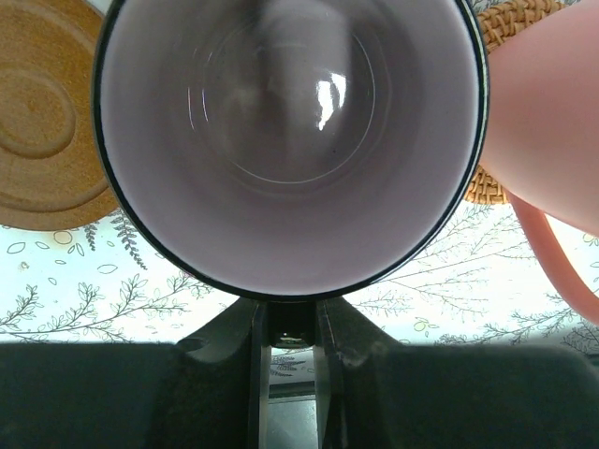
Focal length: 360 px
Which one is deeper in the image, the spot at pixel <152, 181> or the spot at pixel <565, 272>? the spot at pixel <565, 272>
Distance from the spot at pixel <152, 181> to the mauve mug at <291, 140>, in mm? about 72 millimeters
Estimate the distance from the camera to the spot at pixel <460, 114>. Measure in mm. about 85 millimeters
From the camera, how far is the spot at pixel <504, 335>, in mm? about 243 millimeters
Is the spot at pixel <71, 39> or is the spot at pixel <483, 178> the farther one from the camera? the spot at pixel <483, 178>
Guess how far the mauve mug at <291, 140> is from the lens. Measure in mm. about 150 millimeters
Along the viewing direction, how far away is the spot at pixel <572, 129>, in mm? about 99 millimeters
